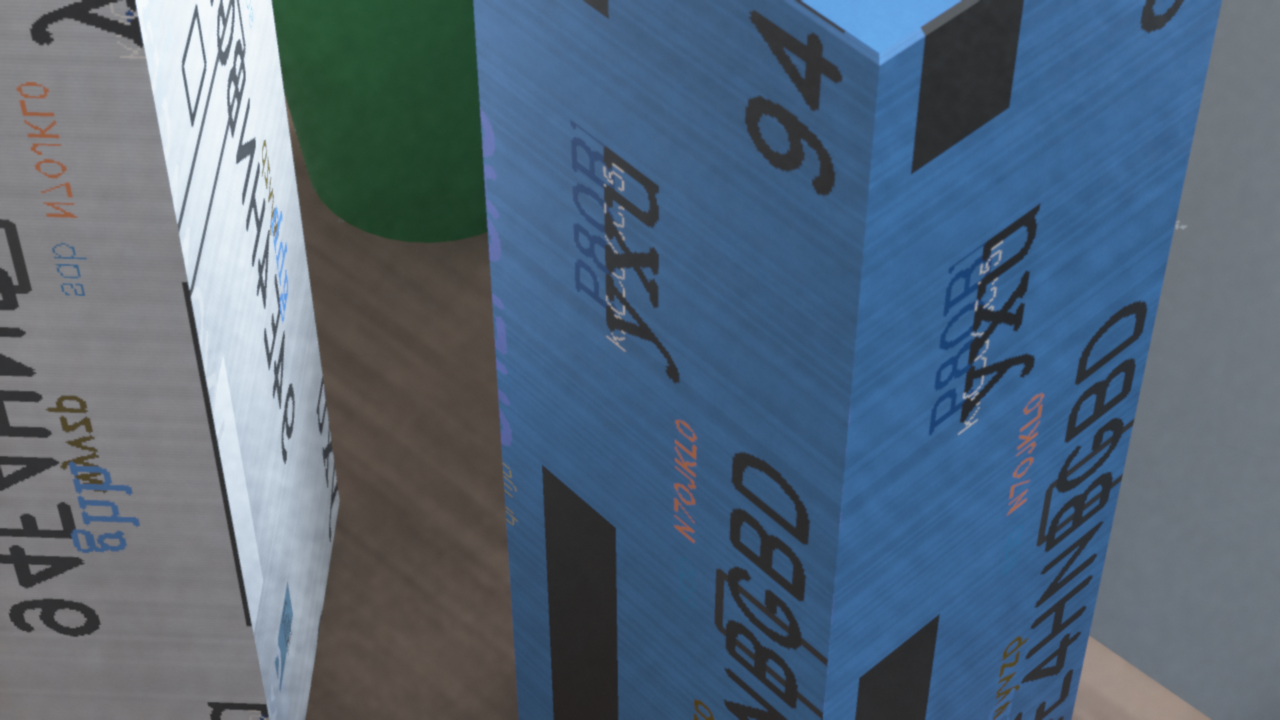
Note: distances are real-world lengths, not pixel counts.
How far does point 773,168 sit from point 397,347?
244 mm

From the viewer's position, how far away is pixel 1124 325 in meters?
0.38

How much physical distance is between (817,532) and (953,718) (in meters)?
0.08

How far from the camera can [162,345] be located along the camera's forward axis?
377 mm

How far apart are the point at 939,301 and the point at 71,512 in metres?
0.15

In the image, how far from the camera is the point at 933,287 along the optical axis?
0.33m

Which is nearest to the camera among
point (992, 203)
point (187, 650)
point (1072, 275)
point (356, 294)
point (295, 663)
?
point (992, 203)

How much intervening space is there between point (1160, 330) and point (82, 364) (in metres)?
0.26

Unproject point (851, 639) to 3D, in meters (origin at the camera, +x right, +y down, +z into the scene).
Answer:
(0.030, 0.039, 0.372)

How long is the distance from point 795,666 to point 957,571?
28 mm

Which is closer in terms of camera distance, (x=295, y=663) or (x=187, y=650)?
(x=187, y=650)

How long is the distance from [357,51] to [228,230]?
133 millimetres

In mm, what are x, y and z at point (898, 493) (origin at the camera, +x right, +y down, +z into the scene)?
(35, 18, 355)

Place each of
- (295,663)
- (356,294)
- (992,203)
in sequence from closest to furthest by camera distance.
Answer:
1. (992,203)
2. (295,663)
3. (356,294)

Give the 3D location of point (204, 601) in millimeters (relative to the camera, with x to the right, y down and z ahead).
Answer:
(-70, 39, 423)

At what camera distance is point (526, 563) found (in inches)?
17.09

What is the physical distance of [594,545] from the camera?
410mm

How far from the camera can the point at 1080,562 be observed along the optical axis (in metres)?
0.42

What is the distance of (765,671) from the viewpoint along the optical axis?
1.271ft

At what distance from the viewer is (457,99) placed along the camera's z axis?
1.750 feet

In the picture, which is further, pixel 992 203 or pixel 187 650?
pixel 187 650

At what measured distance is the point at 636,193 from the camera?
343mm
